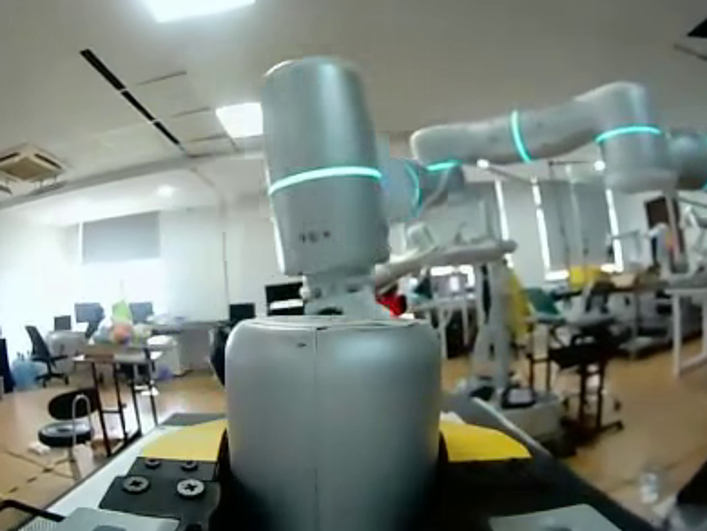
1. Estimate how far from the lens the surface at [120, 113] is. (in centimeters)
It's 259.6 cm away.
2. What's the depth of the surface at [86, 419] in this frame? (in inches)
Approximately 55.7 in.
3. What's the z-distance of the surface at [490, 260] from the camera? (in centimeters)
Estimated at 206.7 cm.
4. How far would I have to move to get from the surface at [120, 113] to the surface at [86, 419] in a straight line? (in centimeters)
Looks like 243.4 cm.
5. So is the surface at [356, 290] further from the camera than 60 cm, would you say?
no
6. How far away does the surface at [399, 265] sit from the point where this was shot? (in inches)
Somewhere near 64.9 in.
